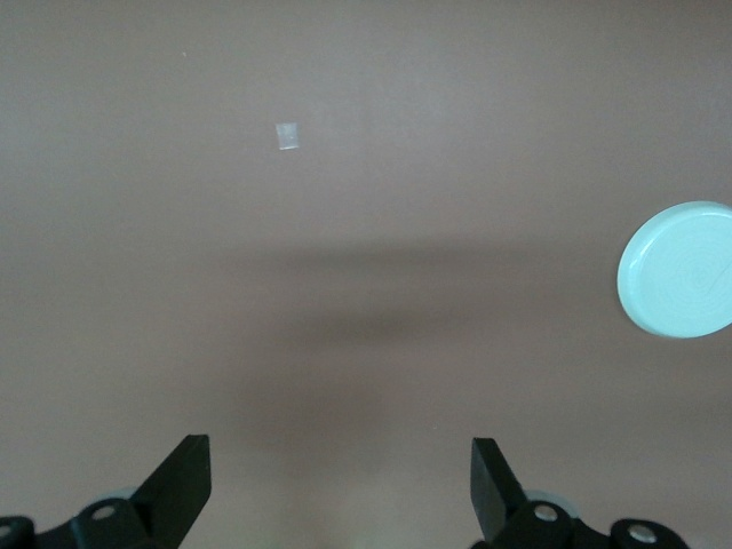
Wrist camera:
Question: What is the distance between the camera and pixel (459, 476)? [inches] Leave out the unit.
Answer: 25.5

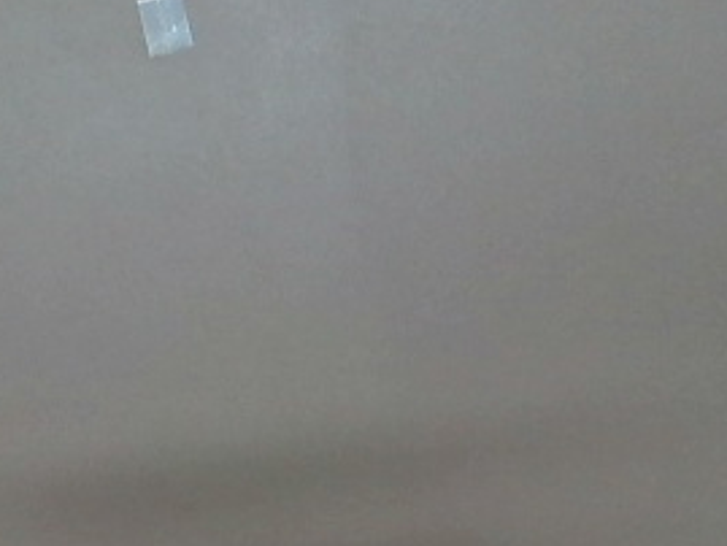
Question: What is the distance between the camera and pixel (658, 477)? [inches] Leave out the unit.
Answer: 23.9

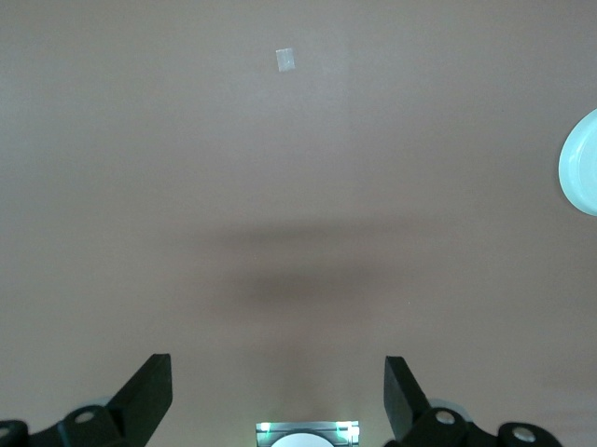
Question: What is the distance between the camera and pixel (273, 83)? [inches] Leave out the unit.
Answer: 21.3

